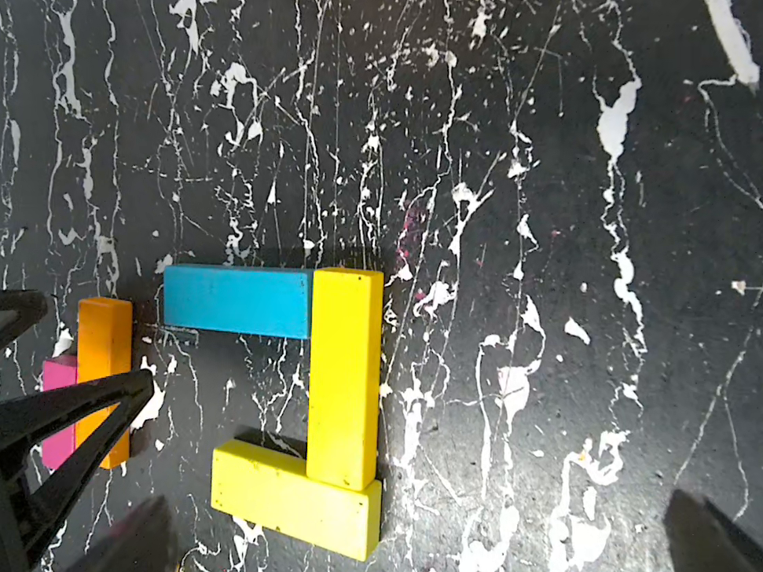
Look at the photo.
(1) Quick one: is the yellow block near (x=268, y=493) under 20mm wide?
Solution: No.
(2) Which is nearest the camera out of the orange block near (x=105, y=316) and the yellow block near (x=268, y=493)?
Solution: yellow block
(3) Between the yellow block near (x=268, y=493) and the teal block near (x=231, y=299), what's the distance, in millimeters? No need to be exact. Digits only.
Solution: 88
